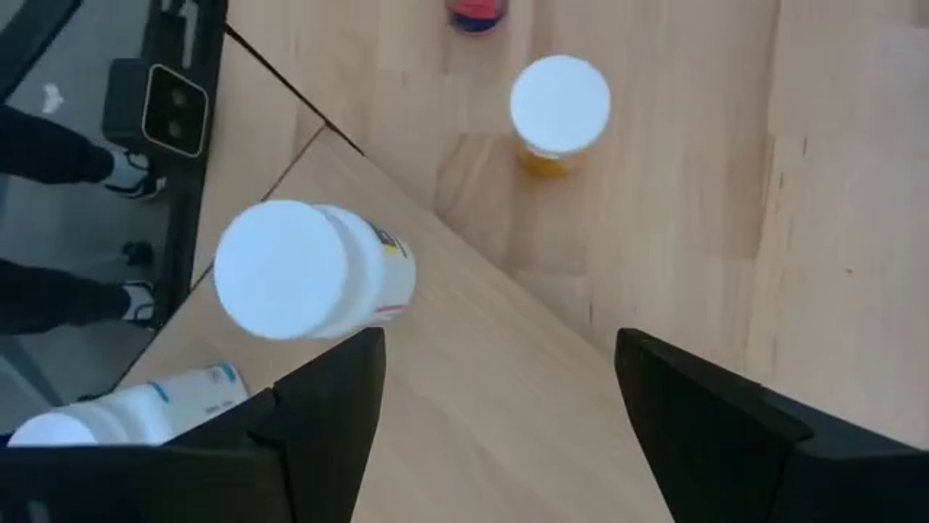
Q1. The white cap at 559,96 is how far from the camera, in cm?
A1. Roughly 21.0cm.

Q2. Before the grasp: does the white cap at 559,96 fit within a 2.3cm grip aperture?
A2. No

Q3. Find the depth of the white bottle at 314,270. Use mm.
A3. 142mm or so.

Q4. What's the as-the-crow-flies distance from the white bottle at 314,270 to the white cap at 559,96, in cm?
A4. 13.6cm

